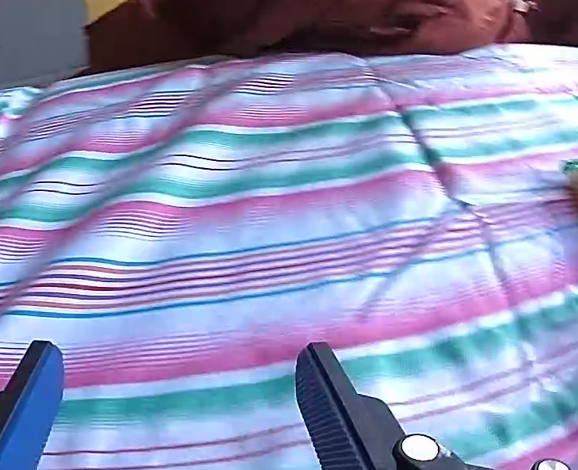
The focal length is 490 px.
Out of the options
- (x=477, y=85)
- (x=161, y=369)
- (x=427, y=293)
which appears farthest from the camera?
(x=477, y=85)

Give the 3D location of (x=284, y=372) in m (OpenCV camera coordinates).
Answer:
(0.000, 0.057, 0.198)

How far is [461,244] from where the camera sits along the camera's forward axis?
0.251m

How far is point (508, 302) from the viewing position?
223 millimetres

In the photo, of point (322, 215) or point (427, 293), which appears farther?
point (322, 215)

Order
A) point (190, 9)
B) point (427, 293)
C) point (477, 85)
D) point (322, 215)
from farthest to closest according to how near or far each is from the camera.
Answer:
point (190, 9), point (477, 85), point (322, 215), point (427, 293)

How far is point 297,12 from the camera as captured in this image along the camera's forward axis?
1.188 feet

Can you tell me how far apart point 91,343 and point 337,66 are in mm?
299

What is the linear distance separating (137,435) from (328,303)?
0.103m

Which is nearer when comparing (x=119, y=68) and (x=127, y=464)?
(x=127, y=464)

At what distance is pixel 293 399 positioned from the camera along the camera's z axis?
189 mm

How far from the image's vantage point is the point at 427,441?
0.082 meters

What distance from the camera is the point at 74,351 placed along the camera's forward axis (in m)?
0.201

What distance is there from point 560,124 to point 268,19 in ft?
0.820

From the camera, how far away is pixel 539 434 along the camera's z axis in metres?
0.171

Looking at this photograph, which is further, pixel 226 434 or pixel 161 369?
pixel 161 369

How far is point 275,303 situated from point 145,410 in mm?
77

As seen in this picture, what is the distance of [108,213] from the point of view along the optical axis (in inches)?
9.99

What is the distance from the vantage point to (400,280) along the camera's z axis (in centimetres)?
23.4

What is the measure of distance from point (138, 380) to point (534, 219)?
0.231 metres

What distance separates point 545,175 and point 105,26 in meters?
0.532

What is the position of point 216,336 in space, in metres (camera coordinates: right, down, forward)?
(-0.031, 0.045, 0.211)

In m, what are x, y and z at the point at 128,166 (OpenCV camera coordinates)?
(-0.103, -0.045, 0.301)
